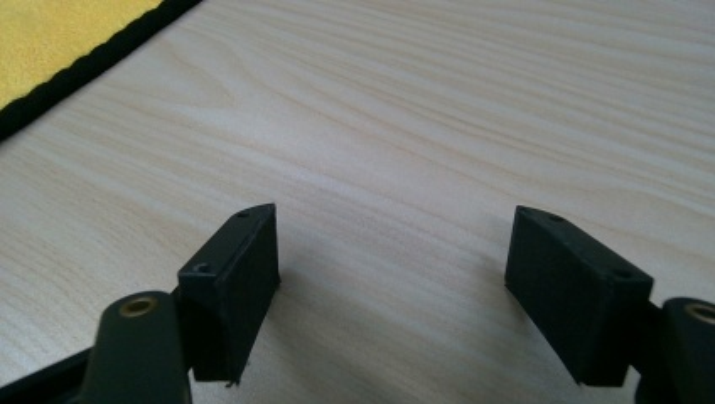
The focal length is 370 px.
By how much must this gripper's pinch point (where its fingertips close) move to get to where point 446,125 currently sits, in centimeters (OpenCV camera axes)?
(2.4, -3.5, 2.4)

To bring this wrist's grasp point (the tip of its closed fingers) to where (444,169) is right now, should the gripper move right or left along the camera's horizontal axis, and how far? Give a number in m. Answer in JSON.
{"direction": "right", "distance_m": 0.021}

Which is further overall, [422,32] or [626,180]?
[422,32]

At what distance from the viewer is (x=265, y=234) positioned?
0.264ft

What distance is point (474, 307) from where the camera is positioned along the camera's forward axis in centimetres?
10.3

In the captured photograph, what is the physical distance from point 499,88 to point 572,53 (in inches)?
1.67

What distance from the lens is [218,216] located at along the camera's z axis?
0.383 feet

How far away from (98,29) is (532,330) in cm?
20.3

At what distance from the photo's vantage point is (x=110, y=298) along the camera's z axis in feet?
0.336

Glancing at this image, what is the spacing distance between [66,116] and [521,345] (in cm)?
17.5

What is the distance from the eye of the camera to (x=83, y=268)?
0.107 m

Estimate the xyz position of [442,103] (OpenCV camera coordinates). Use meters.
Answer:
(0.033, -0.038, 0.142)

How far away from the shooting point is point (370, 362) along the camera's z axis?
95 millimetres

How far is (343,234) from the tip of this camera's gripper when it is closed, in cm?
1.4

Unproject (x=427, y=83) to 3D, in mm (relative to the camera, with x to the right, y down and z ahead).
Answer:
(28, -48, 148)

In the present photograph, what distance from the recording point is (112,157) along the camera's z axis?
128mm

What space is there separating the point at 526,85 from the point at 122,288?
0.524 feet

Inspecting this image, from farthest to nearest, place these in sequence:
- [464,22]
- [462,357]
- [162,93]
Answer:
[464,22] > [162,93] > [462,357]

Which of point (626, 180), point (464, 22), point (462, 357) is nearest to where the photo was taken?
point (462, 357)

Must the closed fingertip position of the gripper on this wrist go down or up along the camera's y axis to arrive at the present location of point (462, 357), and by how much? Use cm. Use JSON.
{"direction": "down", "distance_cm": 3.5}

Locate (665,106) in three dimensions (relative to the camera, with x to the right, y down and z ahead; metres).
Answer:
(0.120, -0.037, 0.141)

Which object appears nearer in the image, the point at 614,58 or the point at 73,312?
the point at 73,312

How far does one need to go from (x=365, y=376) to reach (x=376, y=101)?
9.7 centimetres

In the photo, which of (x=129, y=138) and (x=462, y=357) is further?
(x=129, y=138)

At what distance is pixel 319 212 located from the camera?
0.118 m

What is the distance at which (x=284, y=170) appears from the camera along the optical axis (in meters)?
0.126
